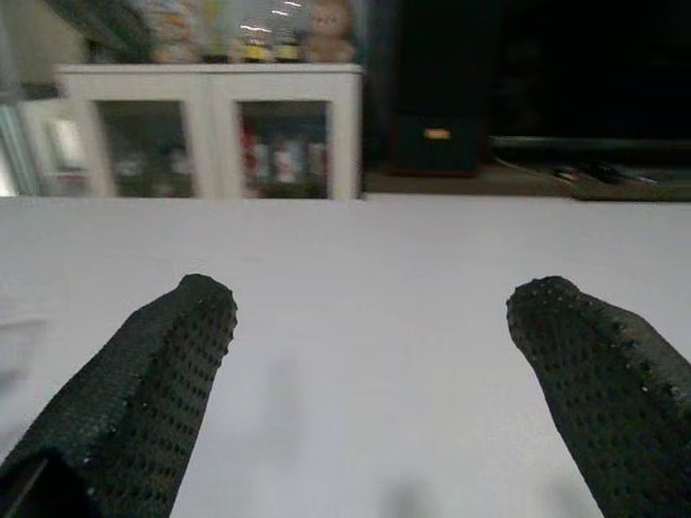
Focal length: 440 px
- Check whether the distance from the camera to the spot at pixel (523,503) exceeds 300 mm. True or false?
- False.
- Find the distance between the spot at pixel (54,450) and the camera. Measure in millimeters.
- 55 mm.
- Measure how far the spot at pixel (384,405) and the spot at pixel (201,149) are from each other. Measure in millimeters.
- 959 mm.
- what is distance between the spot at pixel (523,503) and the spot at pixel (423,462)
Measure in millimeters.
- 47 mm.
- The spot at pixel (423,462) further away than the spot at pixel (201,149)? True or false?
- False.
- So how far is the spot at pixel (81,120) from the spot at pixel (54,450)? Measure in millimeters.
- 1191 mm.
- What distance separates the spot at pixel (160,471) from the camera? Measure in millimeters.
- 69 mm.
